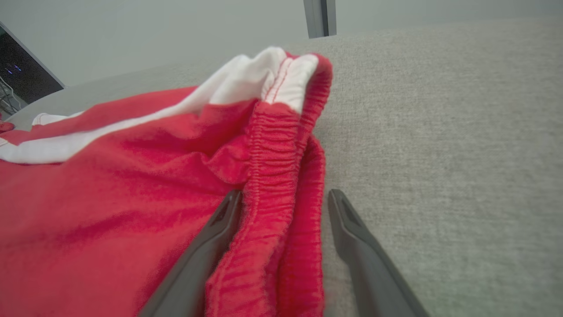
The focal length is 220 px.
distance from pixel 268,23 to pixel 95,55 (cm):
62
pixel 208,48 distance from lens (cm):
60
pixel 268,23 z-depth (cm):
52
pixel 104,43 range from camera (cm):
66
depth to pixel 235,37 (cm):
56
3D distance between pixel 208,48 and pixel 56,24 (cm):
51
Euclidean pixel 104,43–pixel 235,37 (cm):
45
